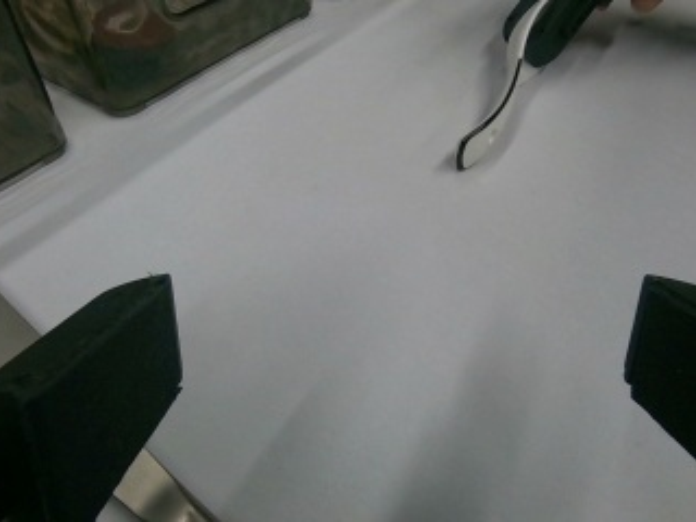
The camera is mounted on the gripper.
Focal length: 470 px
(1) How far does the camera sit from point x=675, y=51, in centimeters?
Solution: 30.9 cm
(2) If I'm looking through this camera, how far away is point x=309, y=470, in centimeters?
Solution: 12.5 cm
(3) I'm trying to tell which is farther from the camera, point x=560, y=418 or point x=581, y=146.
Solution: point x=581, y=146
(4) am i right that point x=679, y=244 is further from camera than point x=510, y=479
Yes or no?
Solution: yes
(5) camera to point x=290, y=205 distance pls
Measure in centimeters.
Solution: 18.7 cm
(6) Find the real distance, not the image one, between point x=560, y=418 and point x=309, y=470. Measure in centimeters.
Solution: 7.6 cm
